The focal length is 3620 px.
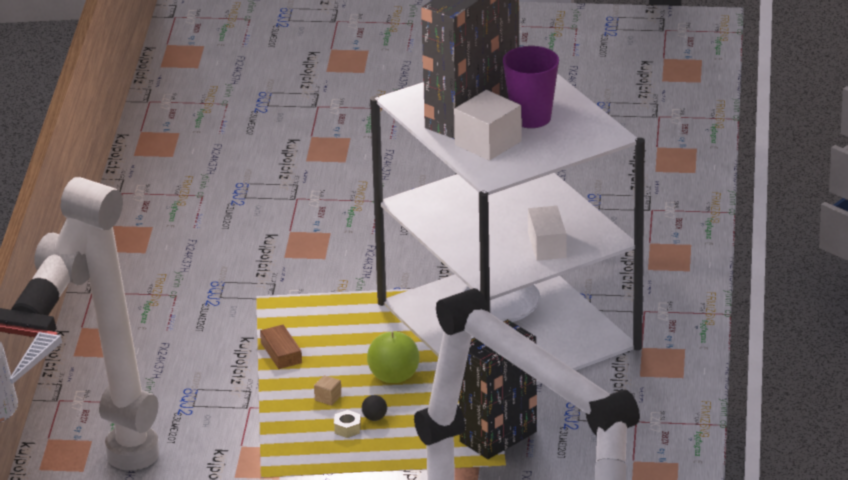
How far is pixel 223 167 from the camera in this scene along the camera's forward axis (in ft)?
20.142

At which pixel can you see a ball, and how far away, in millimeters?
[374, 407], 5496 millimeters

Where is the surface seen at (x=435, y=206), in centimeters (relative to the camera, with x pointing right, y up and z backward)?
(1.8, 5.2, -566.2)

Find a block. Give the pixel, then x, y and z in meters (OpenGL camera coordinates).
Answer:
[281, 346], at (-0.222, -0.166, -5.649)

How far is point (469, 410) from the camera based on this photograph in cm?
541.7

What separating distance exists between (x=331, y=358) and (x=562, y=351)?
361 millimetres

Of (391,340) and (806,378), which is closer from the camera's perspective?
(391,340)

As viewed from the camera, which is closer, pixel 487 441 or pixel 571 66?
pixel 487 441

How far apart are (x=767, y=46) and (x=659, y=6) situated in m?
0.597

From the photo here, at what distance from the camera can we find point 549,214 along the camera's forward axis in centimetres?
555.3

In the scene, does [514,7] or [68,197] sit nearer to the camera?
[68,197]

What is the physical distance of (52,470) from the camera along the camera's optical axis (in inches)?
214.08

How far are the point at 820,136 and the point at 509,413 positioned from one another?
105.24 inches

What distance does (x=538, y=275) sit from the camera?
5495mm

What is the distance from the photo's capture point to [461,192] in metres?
5.694

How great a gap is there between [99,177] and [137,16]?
1.426 ft

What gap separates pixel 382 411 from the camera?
5.502 metres

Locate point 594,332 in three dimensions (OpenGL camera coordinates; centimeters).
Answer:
(26.8, -14.5, -569.4)

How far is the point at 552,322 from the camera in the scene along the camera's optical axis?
572.0cm
